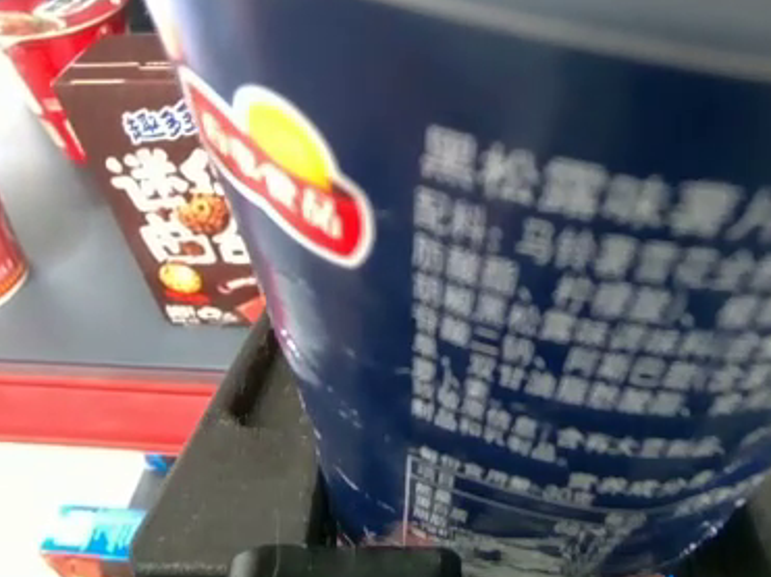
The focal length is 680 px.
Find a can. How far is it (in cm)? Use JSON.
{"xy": [50, 15], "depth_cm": 43.3}
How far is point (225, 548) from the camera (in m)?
0.07
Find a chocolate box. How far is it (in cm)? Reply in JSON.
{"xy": [148, 160], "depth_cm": 28.8}
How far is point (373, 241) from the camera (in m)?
0.05
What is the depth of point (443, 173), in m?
0.04
